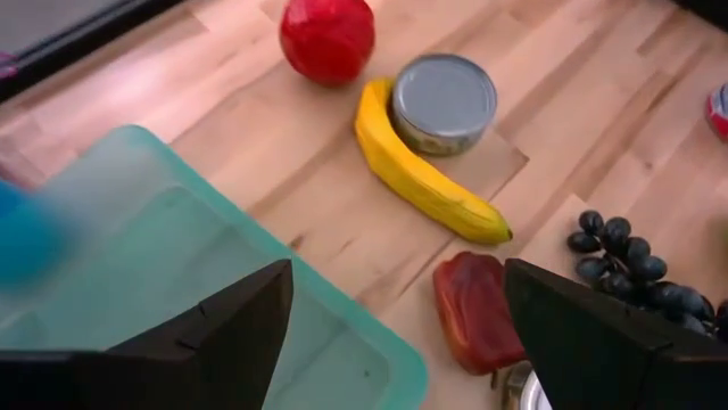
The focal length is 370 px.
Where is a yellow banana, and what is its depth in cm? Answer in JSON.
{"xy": [440, 198], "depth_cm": 27.2}
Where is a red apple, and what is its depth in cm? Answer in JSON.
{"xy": [327, 26], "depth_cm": 27.8}
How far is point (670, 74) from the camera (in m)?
0.36
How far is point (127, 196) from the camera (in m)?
0.29
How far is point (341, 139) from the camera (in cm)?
32.1
